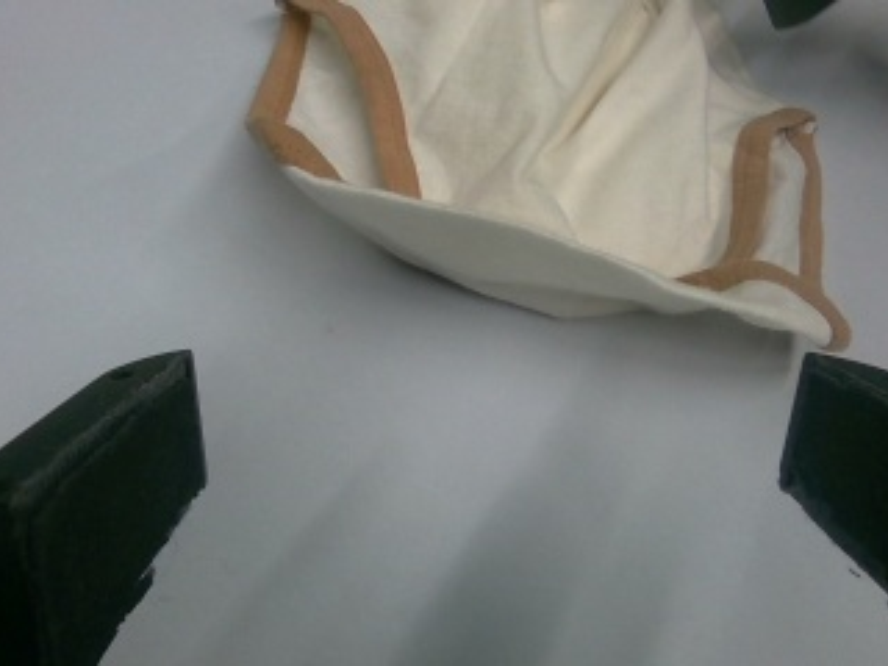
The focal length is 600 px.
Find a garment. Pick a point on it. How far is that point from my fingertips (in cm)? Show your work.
Where the fingertips would meet: at (489, 373), depth ~ 11.4 cm
Garment: at (545, 154), depth ~ 20.9 cm
Ahead = object depth - fingertip depth = 20.9 - 11.4 = 9.5 cm
Right of the fingertips ~ 2.7 cm
Down from the fingertips ~ -7.0 cm
Total distance = sqrt(ahead**2 + right**2 + down**2) = sqrt(9.5**2 + 2.7**2 + (-7.0)**2) = 12.1 cm
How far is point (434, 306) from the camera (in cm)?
16.9
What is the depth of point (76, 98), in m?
0.191
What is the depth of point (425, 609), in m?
0.124
